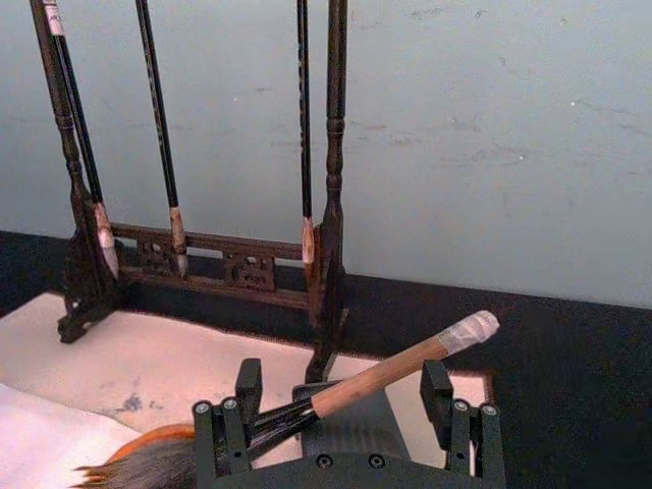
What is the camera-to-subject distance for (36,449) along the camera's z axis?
28.1 centimetres

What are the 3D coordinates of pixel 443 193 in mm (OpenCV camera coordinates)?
(132, -57, 442)

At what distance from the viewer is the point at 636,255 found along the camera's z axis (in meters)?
0.410

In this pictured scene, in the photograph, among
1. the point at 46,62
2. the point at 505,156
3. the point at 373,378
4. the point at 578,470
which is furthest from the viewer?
the point at 505,156

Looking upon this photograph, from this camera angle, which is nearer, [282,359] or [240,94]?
[282,359]

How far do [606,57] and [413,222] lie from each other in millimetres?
233

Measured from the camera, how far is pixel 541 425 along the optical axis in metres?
0.290

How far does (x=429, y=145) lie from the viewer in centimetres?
42.6

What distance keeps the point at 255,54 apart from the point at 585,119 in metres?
0.340

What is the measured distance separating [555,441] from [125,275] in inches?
15.49

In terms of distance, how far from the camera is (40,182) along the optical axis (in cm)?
61.2

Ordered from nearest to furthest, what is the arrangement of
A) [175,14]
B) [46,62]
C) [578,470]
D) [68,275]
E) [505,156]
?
1. [578,470]
2. [46,62]
3. [68,275]
4. [505,156]
5. [175,14]

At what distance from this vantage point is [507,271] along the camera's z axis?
45.7cm

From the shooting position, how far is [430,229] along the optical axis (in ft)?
1.521

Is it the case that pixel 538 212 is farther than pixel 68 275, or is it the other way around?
pixel 538 212

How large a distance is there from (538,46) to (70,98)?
411 mm

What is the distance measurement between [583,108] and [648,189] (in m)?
0.104

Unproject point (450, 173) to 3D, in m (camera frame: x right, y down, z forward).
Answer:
(0.137, -0.077, 0.431)

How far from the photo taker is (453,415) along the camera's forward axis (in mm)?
135

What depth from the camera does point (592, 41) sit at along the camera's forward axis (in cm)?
34.9

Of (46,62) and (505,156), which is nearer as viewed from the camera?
(46,62)

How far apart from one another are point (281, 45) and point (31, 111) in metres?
0.392

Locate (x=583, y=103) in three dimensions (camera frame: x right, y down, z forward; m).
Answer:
(0.242, -0.132, 0.370)
